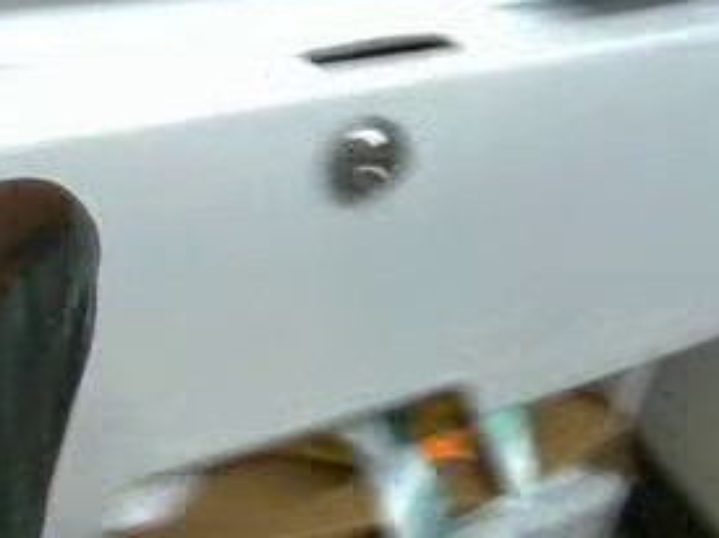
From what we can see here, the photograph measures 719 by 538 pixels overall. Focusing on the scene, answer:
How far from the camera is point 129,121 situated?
22.6 centimetres

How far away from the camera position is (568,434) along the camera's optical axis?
45.9 cm

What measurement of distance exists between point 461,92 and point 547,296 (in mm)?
99

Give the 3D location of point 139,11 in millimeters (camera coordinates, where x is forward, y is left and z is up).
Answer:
(234, 49, 57)

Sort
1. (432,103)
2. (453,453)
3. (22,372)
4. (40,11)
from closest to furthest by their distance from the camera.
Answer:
(22,372), (40,11), (432,103), (453,453)

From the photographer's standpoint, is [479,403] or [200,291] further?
[479,403]

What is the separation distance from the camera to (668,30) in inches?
11.25

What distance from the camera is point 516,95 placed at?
0.273 meters

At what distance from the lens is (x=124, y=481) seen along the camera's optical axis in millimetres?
308

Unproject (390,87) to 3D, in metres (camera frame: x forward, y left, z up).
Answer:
(0.251, -0.007, 0.043)

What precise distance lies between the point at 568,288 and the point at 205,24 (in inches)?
6.22

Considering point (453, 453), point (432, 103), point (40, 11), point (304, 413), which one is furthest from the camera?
point (453, 453)

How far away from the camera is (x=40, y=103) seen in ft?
0.718

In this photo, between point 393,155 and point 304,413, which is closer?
point 393,155

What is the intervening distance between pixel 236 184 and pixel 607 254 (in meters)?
0.142

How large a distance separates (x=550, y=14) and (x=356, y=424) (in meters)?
0.189

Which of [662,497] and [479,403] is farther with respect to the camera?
[662,497]

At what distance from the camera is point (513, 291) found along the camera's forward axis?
33.0 cm

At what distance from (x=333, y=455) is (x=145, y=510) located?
0.305 ft

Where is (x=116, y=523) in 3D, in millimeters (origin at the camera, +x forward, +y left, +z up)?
(337, 75, -78)

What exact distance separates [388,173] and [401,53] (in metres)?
0.031

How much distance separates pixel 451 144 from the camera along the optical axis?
27.4 centimetres

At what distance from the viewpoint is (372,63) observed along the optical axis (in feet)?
0.819
